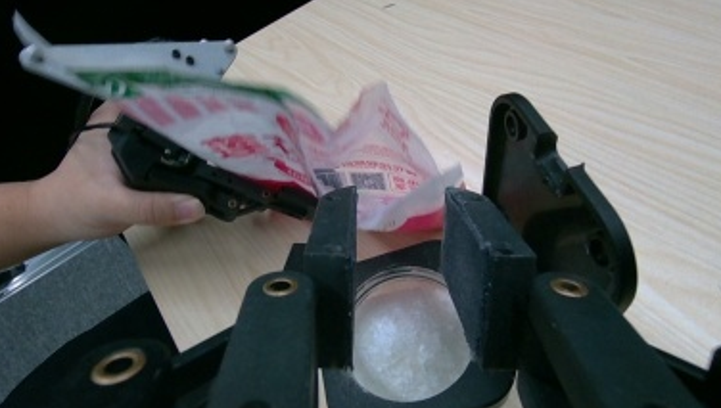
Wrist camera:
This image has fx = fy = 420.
1. camera distance: the spot at pixel column 530, row 196 less than the jar located at column 405, row 340?
Yes.
2. Compute the depth of the spot at pixel column 119, row 217 in camera coordinates. Reply in plain English.
From where the picture was taken, the spot at pixel column 119, row 217 is about 253 mm away.
3. is the spot at pixel column 708, row 52 further away than 500 mm from cam
No.
